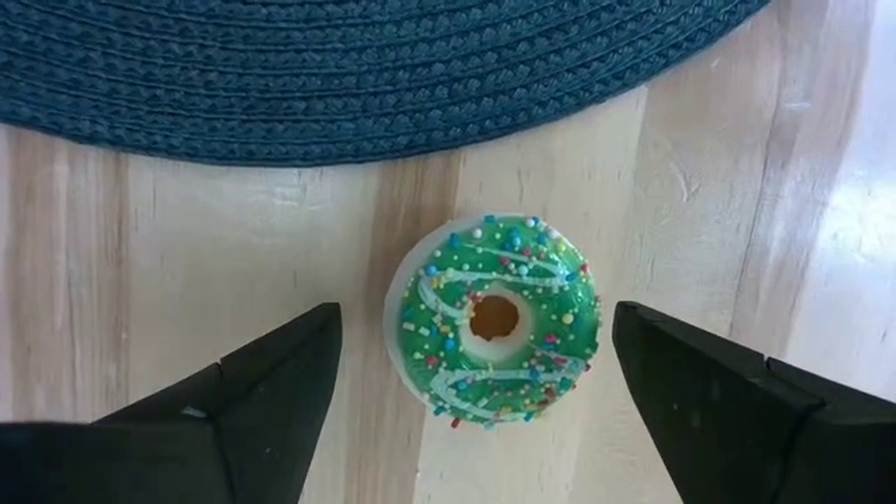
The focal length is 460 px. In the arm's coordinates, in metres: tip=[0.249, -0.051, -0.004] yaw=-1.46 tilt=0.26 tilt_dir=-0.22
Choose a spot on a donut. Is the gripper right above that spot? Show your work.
Donut: pixel (493, 314)
Where the gripper would land: (489, 327)
Error right in the picture: about 0.000 m
Error up in the picture: about 0.004 m
Picture right, in the arm's axes = (cos(yaw), sin(yaw)) = (cos(-1.46), sin(-1.46)) = (0.111, -0.994)
Picture up, in the arm's axes = (-sin(yaw), cos(yaw)) = (0.994, 0.111)
Move = error right * picture right + error up * picture up = 0.000 * (0.111, -0.994) + 0.004 * (0.994, 0.111) = (0.004, 0.000) m
Goal = tip + move = (0.249, -0.051) + (0.004, 0.000) = (0.253, -0.051) m
Length of the move = sqrt(0.004^2 + 0.000^2) = 0.004 m
Lined up (within 0.02 m)? 0.004 < 0.02, so yes
